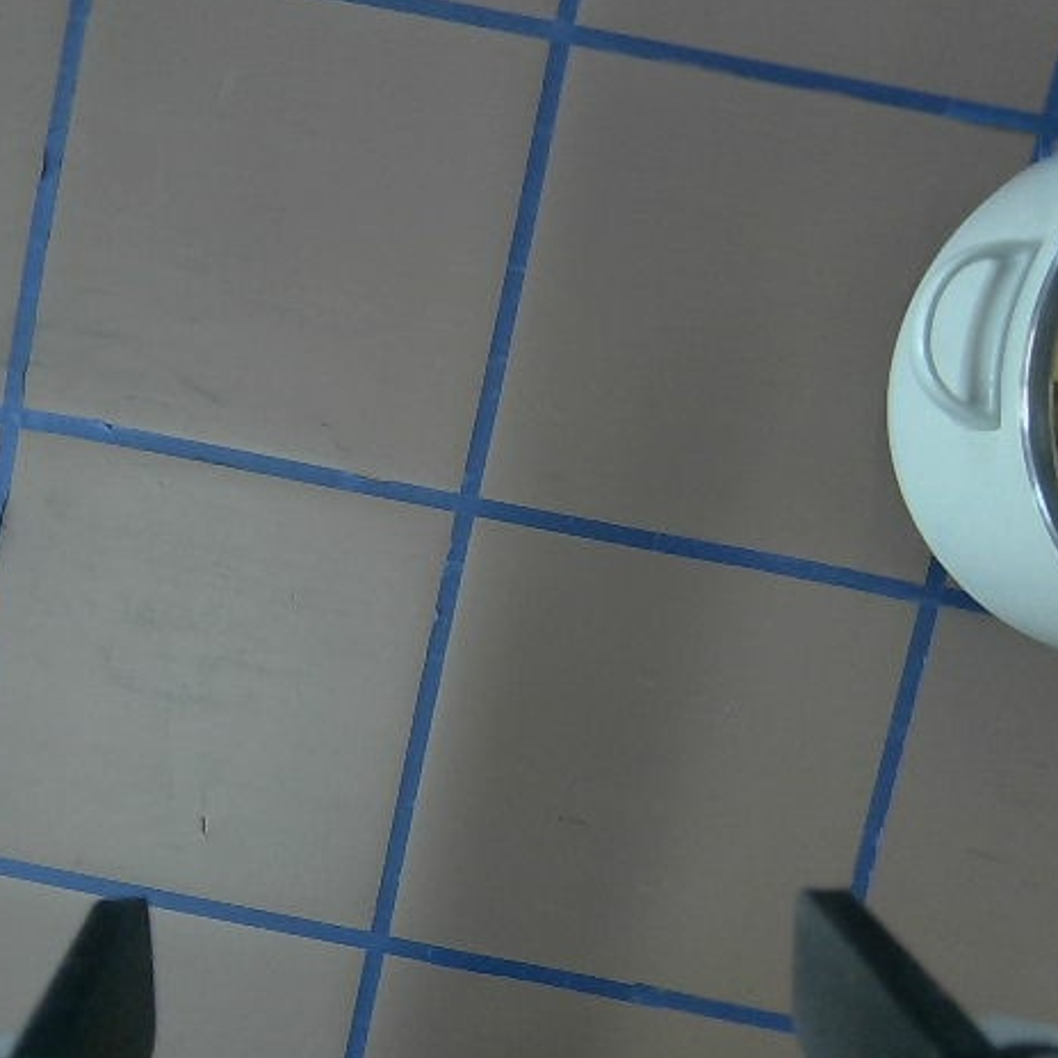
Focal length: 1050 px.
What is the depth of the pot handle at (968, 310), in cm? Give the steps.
Actual size ≈ 6.6 cm
Opposite edges: (946, 411), (983, 244)
Apparent size = √((983 - 946)² + (411 - 244)²) = 171 px
Depth = focal length · actual size / apparent size = 1050 · 6.6 / 171 = 40.5 cm
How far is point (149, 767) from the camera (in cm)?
56.0
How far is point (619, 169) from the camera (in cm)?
52.6
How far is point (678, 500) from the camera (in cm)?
53.8
